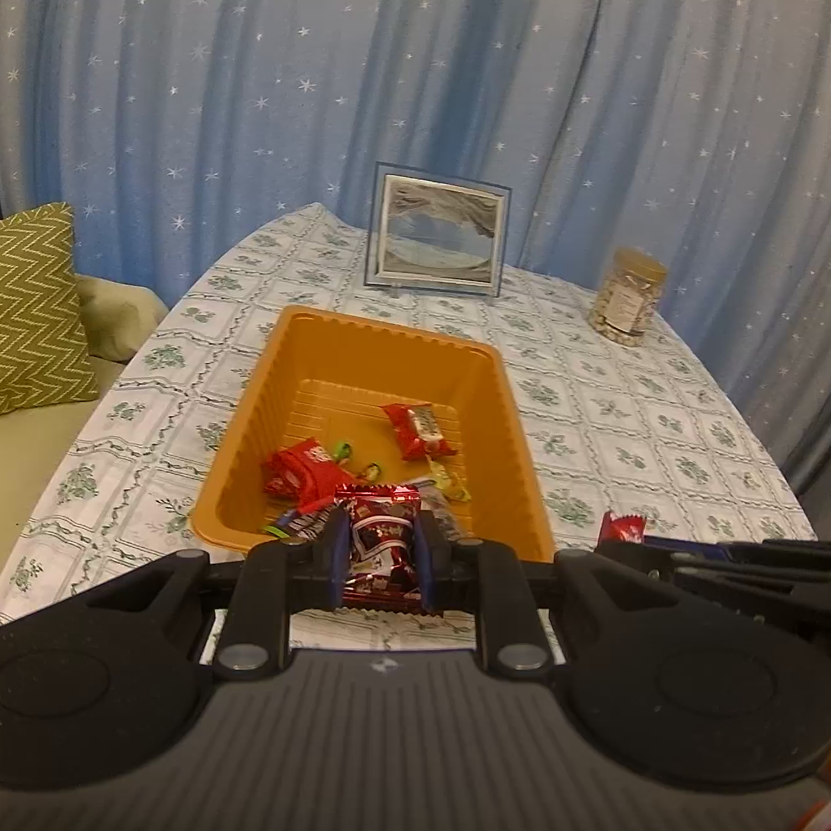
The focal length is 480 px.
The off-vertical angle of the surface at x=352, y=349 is 16 deg.
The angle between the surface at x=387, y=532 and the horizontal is 16 deg.
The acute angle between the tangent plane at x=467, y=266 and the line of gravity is 22 deg.
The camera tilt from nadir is 52 deg.
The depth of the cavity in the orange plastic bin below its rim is 63 millimeters.
